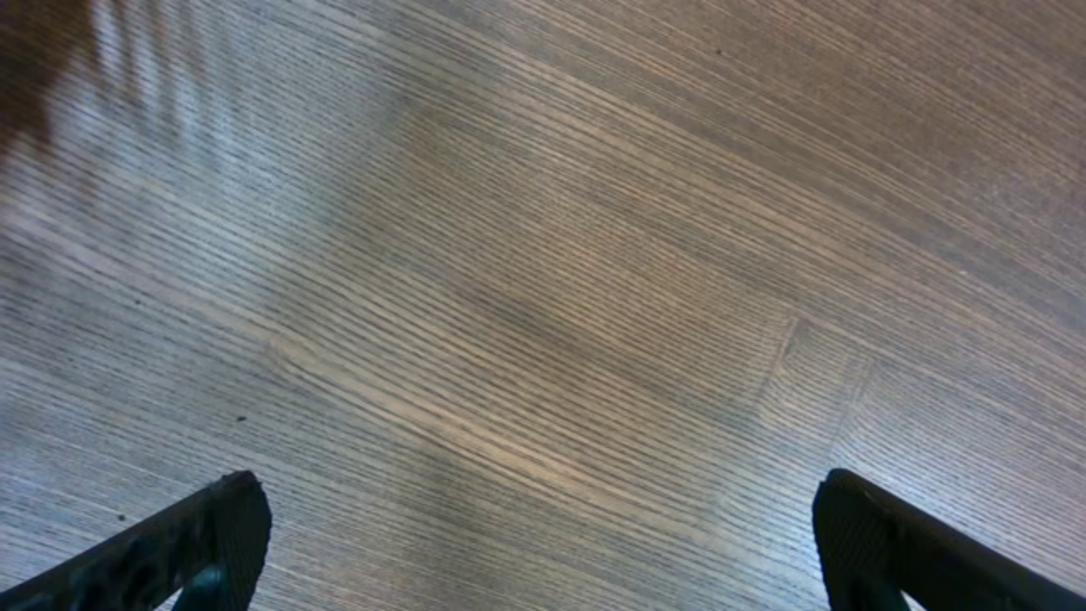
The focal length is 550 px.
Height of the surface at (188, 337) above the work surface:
0.0 centimetres.
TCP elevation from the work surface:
9.5 centimetres.
